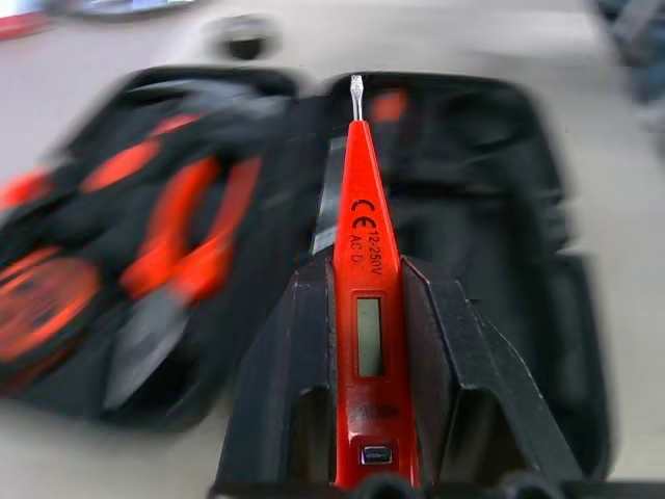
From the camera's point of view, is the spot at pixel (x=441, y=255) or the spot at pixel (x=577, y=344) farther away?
spot at pixel (x=441, y=255)
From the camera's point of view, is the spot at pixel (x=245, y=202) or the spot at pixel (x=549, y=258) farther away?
spot at pixel (x=245, y=202)
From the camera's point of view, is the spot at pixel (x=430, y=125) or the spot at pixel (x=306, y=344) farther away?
spot at pixel (x=430, y=125)
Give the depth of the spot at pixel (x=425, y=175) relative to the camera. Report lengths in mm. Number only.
235
